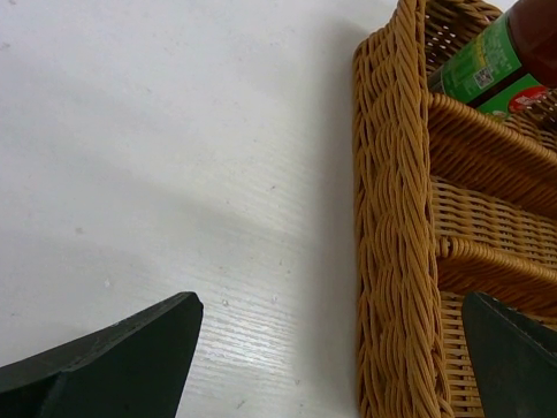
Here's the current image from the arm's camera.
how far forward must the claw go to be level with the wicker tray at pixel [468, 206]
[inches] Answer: 5.5
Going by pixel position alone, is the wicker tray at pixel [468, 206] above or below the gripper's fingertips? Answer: above
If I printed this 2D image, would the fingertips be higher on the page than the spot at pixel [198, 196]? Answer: no
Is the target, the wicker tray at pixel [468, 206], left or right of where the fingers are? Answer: right
